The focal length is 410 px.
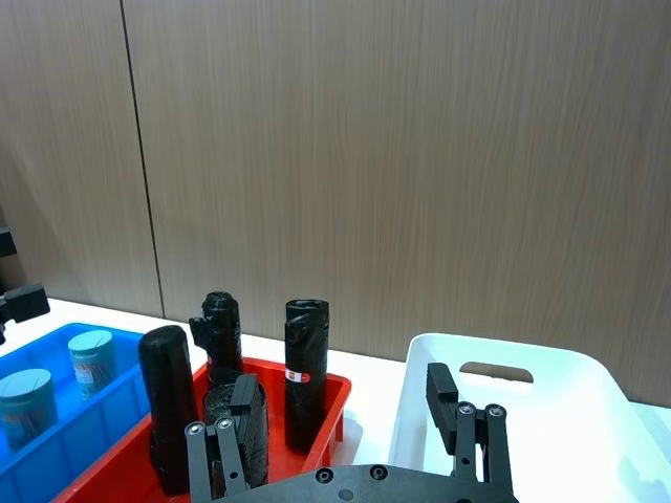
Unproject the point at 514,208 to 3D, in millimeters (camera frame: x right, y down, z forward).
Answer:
(225, -55, 512)

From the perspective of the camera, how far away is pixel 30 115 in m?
0.690

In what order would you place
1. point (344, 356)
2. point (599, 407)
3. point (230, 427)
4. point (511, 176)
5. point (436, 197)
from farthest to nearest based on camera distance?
1. point (344, 356)
2. point (436, 197)
3. point (511, 176)
4. point (599, 407)
5. point (230, 427)

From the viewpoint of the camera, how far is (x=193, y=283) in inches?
27.63

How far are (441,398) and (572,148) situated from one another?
439 mm

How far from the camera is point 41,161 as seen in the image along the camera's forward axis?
0.715 metres

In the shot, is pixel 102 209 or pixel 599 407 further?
pixel 102 209

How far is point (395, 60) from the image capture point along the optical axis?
50.2 cm

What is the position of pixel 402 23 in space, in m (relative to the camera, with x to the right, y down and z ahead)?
(0.081, -0.273, 0.488)

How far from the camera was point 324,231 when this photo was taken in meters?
0.600

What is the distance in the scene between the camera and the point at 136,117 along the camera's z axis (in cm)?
63.5

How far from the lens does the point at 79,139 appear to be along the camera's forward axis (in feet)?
2.225

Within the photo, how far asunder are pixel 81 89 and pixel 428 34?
0.536 m

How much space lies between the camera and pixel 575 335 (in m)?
0.537

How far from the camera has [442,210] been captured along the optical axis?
21.27 inches

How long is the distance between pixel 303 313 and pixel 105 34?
52.7 cm

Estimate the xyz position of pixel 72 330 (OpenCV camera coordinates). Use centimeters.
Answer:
(-35.9, 10.8, 56.4)

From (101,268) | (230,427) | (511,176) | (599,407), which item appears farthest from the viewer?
(101,268)

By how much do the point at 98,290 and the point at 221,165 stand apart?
377 millimetres

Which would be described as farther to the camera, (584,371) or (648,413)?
(648,413)

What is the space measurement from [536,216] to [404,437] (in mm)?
307

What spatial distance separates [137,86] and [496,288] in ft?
1.961

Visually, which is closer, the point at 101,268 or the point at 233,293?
the point at 233,293
